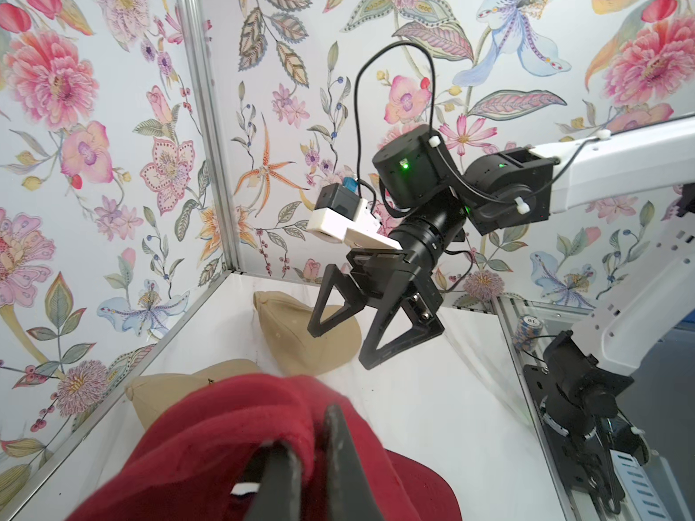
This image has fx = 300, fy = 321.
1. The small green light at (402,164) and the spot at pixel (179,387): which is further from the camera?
The spot at pixel (179,387).
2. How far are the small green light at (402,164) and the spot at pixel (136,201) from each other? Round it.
~0.55 m.
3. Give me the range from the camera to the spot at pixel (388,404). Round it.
~0.54 m.
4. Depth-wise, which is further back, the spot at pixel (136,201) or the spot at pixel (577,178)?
The spot at pixel (136,201).
